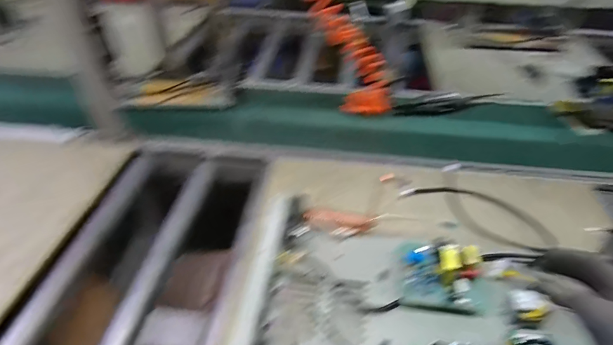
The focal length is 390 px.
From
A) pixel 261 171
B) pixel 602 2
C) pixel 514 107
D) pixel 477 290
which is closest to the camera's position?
pixel 477 290

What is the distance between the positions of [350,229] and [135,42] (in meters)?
0.841

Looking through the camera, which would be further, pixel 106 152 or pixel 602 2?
pixel 106 152

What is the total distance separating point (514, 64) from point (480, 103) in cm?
33.2

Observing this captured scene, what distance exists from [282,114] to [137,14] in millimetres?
462

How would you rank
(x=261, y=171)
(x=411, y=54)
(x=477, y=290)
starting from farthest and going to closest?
(x=411, y=54), (x=261, y=171), (x=477, y=290)

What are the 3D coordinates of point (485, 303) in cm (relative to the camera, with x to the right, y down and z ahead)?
(26.2, 19.1, 53.9)

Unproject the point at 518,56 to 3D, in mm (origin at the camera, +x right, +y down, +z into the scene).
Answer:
(668, -363, 1206)

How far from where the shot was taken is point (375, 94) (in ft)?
3.250

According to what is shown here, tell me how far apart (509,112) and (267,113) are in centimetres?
64.4

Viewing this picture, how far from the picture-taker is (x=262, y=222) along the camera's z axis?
2.060ft

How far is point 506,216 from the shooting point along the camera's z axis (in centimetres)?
70.5

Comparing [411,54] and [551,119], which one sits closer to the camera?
[551,119]

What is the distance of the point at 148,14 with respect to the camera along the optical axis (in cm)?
109.1

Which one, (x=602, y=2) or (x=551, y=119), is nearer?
(x=602, y=2)

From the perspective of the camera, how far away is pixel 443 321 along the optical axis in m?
0.532

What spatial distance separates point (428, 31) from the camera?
1.422 meters

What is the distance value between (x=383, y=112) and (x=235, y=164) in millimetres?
408

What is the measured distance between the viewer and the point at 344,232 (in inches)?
26.20

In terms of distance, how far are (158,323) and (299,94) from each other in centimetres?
67.3

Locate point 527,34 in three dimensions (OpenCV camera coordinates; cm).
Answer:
(76.7, -47.4, 133.3)

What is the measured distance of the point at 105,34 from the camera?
3.518 ft

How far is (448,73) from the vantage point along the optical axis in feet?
4.719
